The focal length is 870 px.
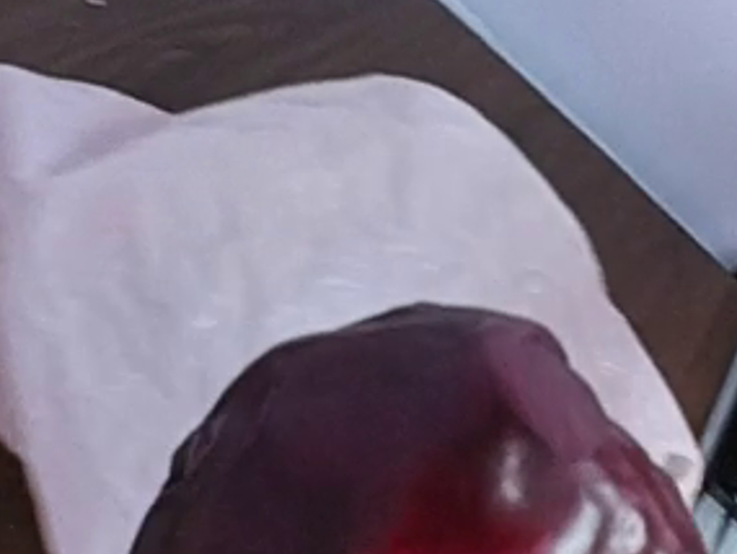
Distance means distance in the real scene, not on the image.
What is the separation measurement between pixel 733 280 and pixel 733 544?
0.918ft

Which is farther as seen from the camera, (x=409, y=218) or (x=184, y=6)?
(x=184, y=6)

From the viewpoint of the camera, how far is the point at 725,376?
669 millimetres

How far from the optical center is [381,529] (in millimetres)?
73

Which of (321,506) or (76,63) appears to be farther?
(76,63)

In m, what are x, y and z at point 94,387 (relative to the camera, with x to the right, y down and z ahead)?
(-0.075, 0.031, 0.231)

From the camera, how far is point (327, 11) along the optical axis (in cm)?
70.4

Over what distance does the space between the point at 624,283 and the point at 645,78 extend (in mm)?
224

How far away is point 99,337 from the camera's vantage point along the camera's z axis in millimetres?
238

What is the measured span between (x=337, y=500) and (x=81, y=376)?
0.573 ft

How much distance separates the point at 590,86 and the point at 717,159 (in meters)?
0.143

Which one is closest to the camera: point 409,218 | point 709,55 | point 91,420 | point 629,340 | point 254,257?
point 91,420

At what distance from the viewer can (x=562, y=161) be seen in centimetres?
73.6

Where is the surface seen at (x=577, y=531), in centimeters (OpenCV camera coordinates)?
(1.8, 2.3, 7.3)

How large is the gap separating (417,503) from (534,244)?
0.305 meters

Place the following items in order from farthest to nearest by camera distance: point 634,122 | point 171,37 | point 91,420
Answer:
point 634,122 → point 171,37 → point 91,420

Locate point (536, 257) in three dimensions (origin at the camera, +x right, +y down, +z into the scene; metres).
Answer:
(0.072, -0.008, 0.369)

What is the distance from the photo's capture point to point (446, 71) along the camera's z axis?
0.732m

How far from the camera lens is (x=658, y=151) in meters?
0.807

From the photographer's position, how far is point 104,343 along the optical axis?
238 millimetres

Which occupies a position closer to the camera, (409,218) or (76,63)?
(409,218)

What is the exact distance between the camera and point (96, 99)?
1.143 ft

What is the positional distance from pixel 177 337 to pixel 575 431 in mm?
179
